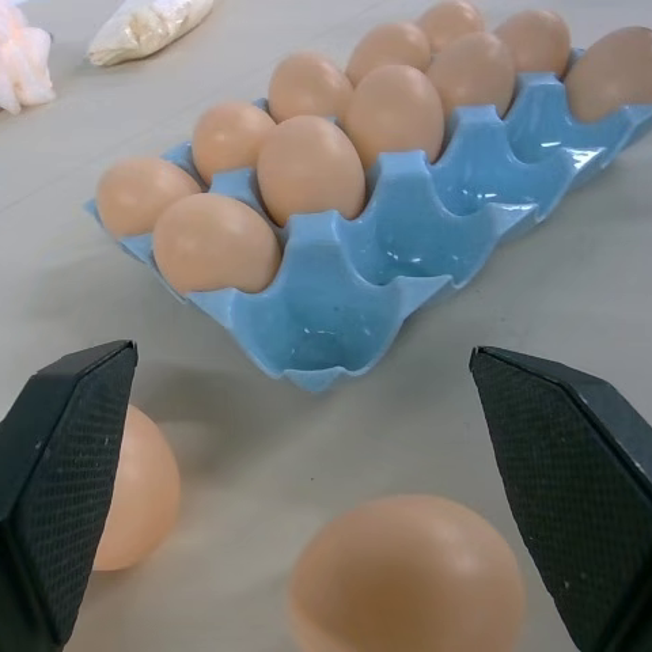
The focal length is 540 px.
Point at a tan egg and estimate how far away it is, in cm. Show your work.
Position in the image: (136, 189)
Edges: (102, 221), (173, 164)
Apparent size = √((173 - 102)² + (221 - 164)²) = 91 px
Actual size ≈ 3.4 cm
Depth = focal length · actual size / apparent size = 540 · 3.4 / 91 = 20.2 cm
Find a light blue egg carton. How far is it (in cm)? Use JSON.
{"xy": [353, 277], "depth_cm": 17.0}
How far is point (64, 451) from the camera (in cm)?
6.8
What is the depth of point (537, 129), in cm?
21.6
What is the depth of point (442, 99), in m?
0.210
